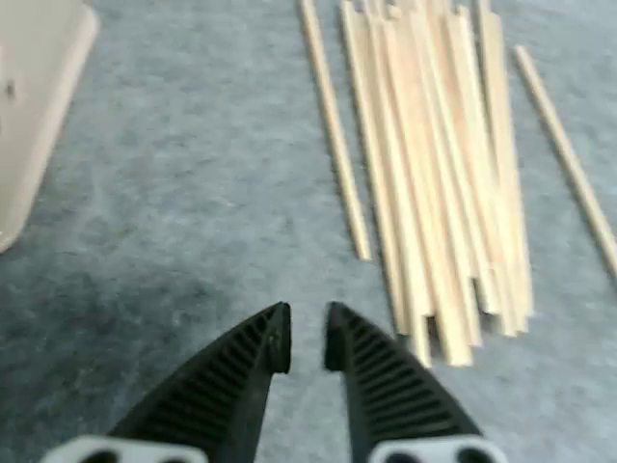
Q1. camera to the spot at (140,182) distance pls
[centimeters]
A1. That's 19.4 centimeters.

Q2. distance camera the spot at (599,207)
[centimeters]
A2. Somewhere near 23.1 centimeters.

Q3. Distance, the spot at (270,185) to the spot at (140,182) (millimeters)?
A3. Just about 58 millimeters.

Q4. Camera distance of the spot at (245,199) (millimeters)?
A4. Estimated at 199 millimeters.

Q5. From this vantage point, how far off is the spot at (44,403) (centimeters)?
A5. I'd say 15.8 centimeters.

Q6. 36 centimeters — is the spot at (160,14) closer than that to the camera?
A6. Yes.

